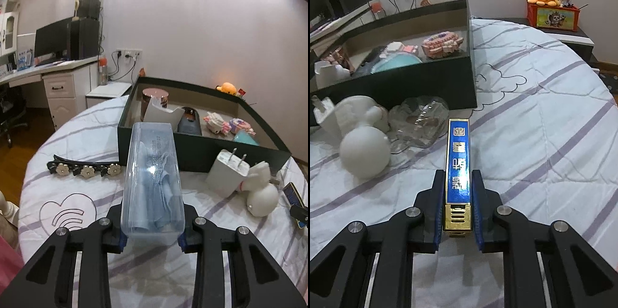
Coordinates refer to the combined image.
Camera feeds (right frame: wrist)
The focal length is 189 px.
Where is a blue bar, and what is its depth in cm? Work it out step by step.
Position in the image: (458, 164)
Edge pixels: (446, 176), (471, 177)
Apparent span = √((471 - 446)² + (177 - 176)²) = 25 px
Actual span ≈ 1.4 cm
Distance from the camera = focal length · actual span / apparent span = 189 · 1.4 / 25 = 10.6 cm
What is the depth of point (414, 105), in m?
0.159
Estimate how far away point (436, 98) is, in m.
0.157
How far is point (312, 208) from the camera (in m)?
0.133
